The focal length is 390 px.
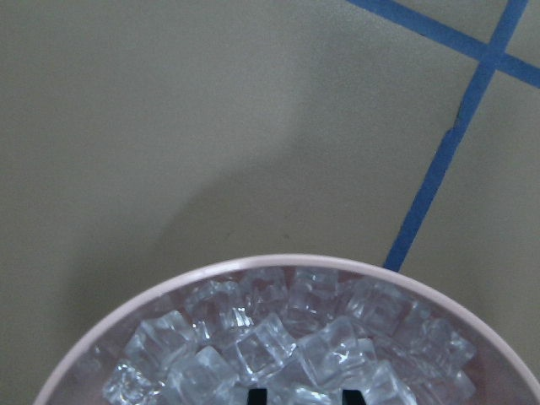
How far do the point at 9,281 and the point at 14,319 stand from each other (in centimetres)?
2.3

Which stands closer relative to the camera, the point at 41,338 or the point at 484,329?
the point at 484,329

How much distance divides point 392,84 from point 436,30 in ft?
0.124

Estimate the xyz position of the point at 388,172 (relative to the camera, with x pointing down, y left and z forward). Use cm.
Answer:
(-1.6, -6.7, 22.2)

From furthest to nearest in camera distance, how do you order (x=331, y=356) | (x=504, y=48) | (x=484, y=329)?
1. (x=504, y=48)
2. (x=331, y=356)
3. (x=484, y=329)

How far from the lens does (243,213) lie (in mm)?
225

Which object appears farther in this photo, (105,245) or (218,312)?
(105,245)

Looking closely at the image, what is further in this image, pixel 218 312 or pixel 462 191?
pixel 462 191

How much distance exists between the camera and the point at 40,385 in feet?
0.768

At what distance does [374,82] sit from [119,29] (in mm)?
146

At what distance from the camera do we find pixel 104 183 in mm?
225

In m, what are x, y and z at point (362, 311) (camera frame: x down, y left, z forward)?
(0.049, -0.040, 0.171)

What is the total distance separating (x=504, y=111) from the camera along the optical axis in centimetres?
21.8

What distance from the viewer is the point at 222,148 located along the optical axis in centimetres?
22.2

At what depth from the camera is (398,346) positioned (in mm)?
170

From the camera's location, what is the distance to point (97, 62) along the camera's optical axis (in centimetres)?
22.0

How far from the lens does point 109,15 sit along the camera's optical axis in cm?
21.9

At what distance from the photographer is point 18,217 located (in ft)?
0.746

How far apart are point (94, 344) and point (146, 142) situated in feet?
0.384

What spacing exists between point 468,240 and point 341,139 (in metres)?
0.093

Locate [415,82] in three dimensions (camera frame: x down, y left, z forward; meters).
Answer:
(-0.067, -0.081, 0.218)

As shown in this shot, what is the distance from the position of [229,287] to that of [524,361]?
0.601 feet

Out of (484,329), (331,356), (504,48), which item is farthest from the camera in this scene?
(504,48)
